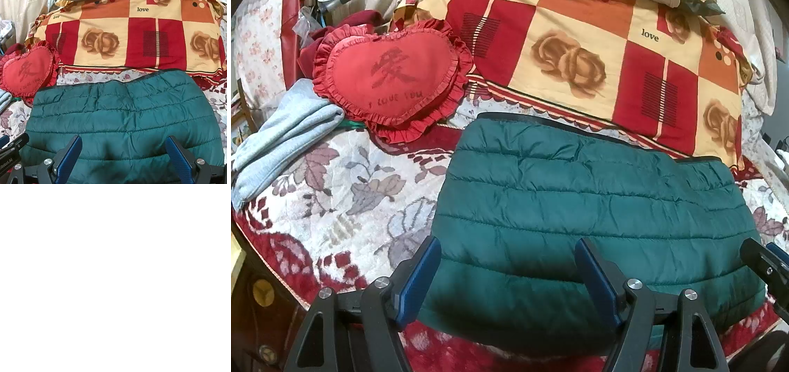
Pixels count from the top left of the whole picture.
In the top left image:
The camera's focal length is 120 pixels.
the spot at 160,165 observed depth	0.12 m
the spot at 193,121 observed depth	0.15 m
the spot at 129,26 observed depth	0.50 m
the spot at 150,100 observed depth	0.21 m
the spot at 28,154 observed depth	0.18 m
